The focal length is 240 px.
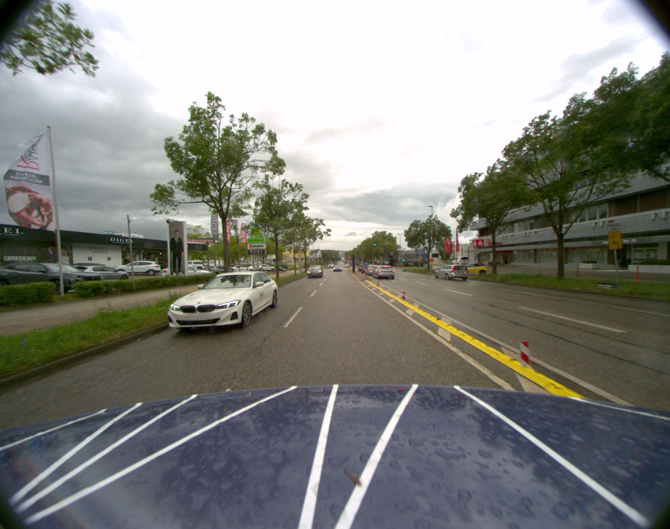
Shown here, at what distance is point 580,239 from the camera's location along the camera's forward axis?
29186 mm

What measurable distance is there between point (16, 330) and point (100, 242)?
82.3 feet

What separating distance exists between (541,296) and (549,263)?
30.4 metres

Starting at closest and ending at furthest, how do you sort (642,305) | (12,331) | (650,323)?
(12,331), (650,323), (642,305)

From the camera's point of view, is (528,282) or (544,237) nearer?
(528,282)

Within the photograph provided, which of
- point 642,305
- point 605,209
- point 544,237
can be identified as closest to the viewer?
point 642,305

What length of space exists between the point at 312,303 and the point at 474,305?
21.6 ft

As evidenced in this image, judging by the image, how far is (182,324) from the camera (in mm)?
5454

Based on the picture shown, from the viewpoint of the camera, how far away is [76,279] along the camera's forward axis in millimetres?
11357

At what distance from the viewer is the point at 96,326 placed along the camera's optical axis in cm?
574

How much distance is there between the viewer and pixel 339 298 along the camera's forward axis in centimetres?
1171

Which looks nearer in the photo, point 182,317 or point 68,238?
point 182,317

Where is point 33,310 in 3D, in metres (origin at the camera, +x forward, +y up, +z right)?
(8.59, -1.59, -11.05)

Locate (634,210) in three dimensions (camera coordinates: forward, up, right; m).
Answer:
(23.71, 5.67, 30.00)

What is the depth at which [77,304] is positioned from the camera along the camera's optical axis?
10.00m

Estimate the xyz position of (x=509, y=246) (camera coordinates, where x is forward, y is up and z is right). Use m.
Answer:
(42.17, 3.76, 30.94)

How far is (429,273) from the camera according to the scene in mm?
35434

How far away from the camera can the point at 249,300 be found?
257 inches

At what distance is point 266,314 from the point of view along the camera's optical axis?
8.30m

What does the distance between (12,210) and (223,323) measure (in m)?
10.5

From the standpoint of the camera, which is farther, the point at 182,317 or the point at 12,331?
the point at 12,331

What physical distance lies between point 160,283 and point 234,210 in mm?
6962

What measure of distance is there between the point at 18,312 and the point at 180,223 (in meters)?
12.0
